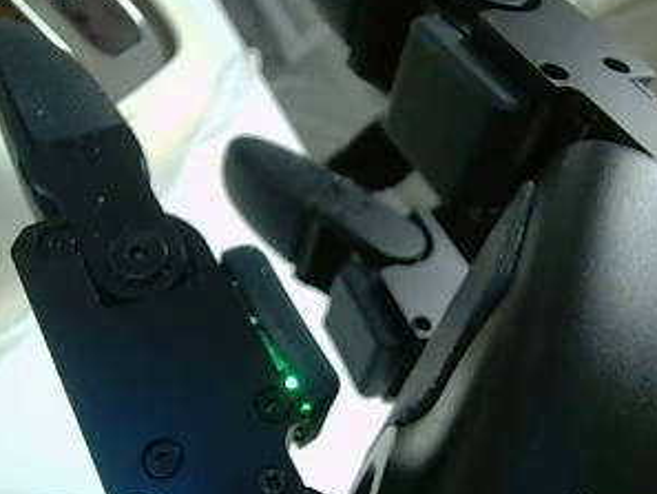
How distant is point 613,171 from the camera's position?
0.235ft

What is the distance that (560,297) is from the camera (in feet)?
0.20

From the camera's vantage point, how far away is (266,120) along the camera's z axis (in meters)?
0.61

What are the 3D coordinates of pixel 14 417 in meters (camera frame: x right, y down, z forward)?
(-0.137, 0.075, 0.294)

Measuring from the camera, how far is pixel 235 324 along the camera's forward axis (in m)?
0.08

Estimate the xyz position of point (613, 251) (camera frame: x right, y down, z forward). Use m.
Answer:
(0.029, 0.000, 0.065)

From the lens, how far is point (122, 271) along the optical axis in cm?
7.9

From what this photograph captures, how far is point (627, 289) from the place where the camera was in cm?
6.3

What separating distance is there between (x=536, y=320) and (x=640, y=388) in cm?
1.1

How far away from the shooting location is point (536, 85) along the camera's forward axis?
91mm

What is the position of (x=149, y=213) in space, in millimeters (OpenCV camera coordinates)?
(-22, -4, 84)

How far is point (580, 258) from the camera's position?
6.5 centimetres

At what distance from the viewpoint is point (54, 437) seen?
0.30m

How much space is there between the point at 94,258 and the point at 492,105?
55mm
